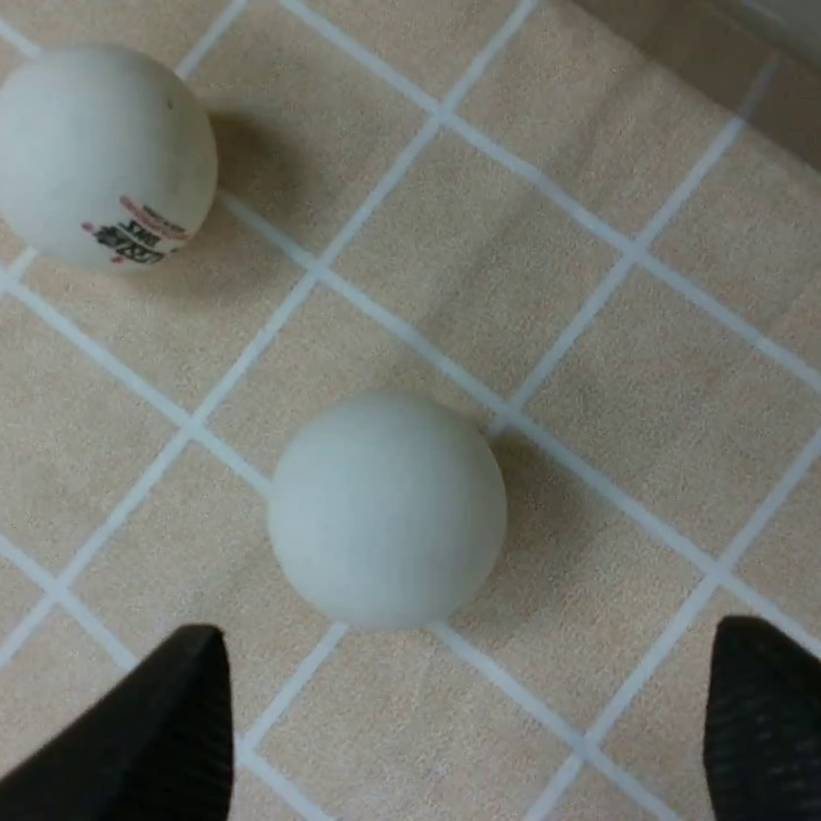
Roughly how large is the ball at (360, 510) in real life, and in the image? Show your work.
Real size: about 3.9 cm
Endpoints: (268, 510), (506, 510)
Size in pixels = 506 - 268 = 238 px
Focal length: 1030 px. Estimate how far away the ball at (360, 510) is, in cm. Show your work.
Distance from the camera = focal length * real size / size in pixels = 1030 * 3.9 / 238 = 16.9 cm
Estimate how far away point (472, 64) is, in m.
0.21
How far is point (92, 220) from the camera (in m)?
0.17
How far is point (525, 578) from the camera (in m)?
0.19
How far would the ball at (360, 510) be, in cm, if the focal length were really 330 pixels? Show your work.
Distance from the camera = focal length * real size / size in pixels = 330 * 3.9 / 238 = 5.4 cm
